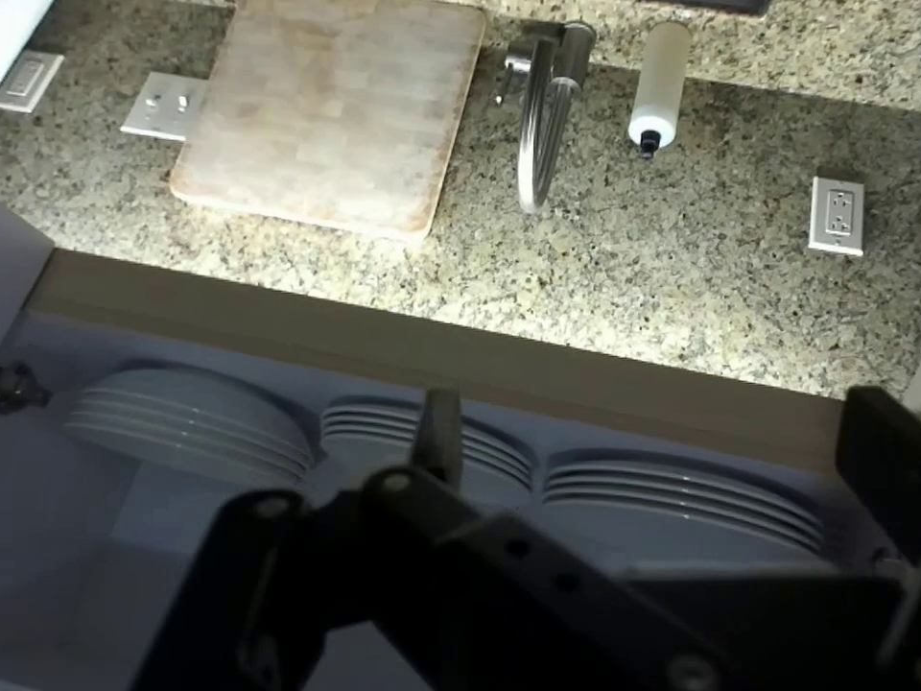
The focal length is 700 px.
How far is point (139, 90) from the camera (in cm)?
107.6
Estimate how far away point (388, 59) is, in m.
1.007
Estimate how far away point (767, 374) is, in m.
0.889
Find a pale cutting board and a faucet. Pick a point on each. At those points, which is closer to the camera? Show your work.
Pale cutting board: pixel (320, 140), depth ≈ 97.6 cm
Faucet: pixel (546, 54), depth ≈ 76.3 cm
Compare the depths: 76.3 < 97.6
Closer: faucet
